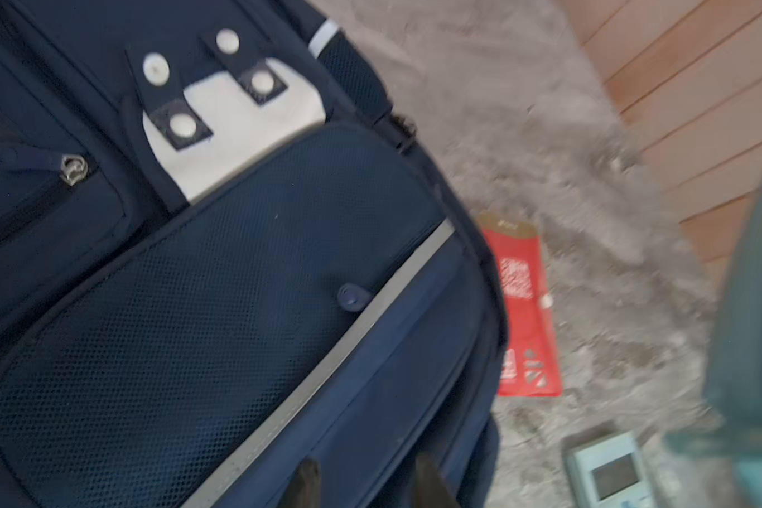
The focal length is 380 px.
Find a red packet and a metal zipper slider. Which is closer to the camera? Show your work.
Red packet: pixel (529, 370), depth ≈ 34.0 cm
Metal zipper slider: pixel (15, 159), depth ≈ 18.6 cm
Compare the depths: 18.6 < 34.0
Closer: metal zipper slider
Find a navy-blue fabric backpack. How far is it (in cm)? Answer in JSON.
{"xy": [168, 277], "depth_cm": 17.5}
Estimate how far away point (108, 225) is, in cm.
18.5
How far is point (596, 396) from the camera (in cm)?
37.0
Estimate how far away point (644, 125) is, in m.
0.597
